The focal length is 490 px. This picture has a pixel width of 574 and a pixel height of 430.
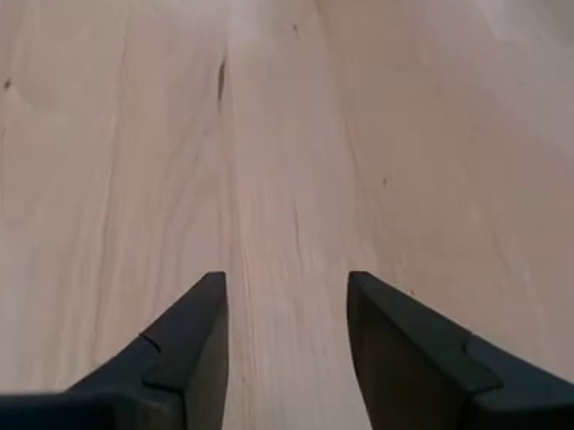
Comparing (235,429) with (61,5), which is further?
(61,5)

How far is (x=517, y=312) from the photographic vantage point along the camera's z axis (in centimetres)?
17.7

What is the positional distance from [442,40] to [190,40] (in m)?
0.13

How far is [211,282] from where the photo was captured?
0.10 m

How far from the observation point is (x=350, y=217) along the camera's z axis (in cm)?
18.6

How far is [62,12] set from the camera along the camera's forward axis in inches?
8.71

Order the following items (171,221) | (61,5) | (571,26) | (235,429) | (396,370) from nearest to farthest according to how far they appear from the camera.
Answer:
(396,370) < (235,429) < (171,221) < (61,5) < (571,26)

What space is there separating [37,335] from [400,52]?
20.2cm

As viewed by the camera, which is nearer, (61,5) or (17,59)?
(17,59)

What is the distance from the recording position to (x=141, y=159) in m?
0.18

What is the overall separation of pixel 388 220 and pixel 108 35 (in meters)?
0.15

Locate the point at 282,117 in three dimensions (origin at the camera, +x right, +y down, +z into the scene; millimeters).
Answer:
(-2, -41, 208)

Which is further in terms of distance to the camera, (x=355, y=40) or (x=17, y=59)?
(x=355, y=40)

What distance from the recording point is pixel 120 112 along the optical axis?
0.19 metres

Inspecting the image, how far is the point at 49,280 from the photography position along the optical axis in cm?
15.0

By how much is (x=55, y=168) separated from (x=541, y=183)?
19.2 cm

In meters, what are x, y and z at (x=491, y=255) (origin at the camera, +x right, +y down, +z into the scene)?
(0.074, 0.015, 0.189)

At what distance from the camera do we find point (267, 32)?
0.780 feet

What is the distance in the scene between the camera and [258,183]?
0.611ft

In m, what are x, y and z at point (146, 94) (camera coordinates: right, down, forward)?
(-0.059, -0.050, 0.202)

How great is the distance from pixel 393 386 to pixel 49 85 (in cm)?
17.9

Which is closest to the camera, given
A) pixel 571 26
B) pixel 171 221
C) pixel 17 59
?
pixel 171 221

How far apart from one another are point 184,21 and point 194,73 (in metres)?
0.04
